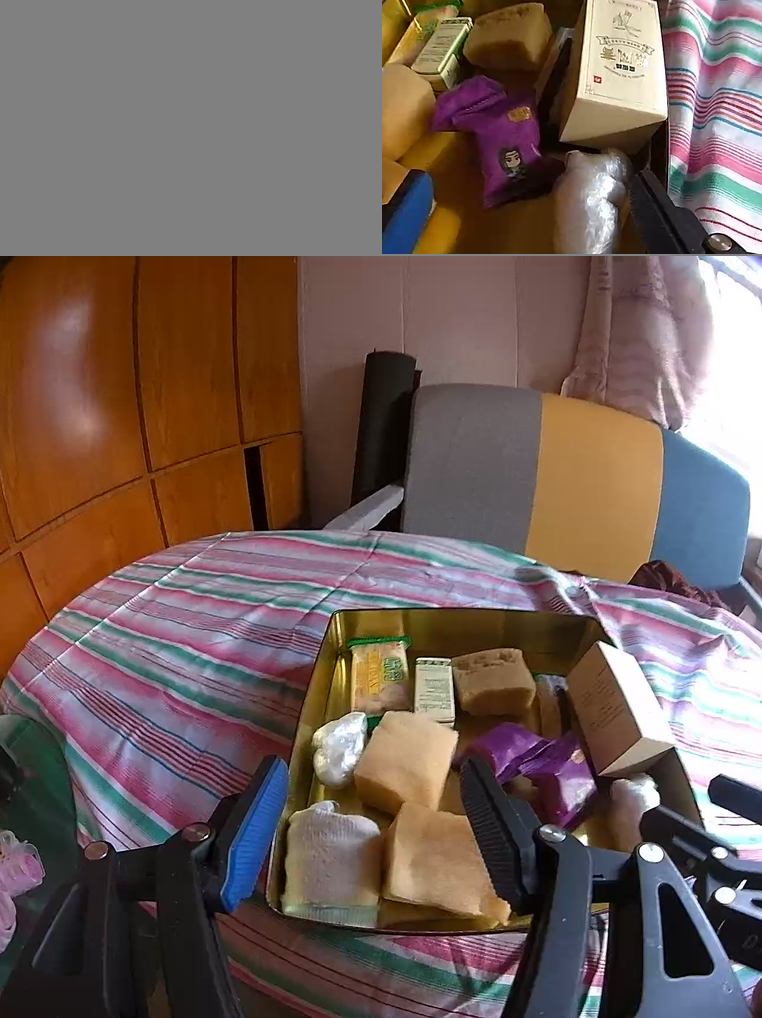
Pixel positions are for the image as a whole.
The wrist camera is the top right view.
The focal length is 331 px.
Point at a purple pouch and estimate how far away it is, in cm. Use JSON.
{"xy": [505, 139], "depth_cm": 18.7}
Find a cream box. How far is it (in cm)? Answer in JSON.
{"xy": [617, 69], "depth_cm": 17.3}
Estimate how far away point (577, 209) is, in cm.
15.4
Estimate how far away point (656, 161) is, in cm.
16.3
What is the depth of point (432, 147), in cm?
24.8
